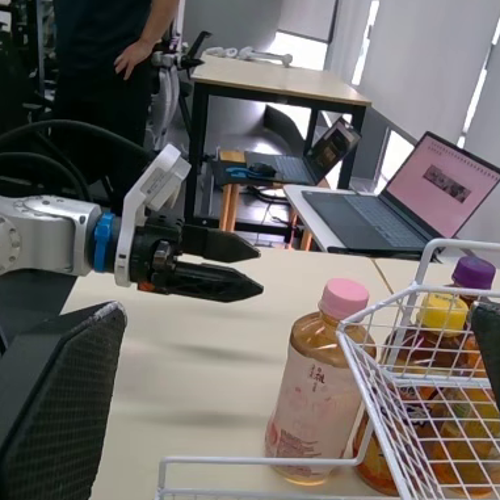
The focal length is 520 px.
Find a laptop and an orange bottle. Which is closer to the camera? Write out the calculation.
Laptop: at (441, 183), depth ≈ 122.0 cm
Orange bottle: at (319, 399), depth ≈ 34.2 cm
Depths: 34.2 < 122.0
Answer: orange bottle
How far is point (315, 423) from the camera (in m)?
0.350
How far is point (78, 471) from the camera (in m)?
0.078
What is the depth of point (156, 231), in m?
0.405
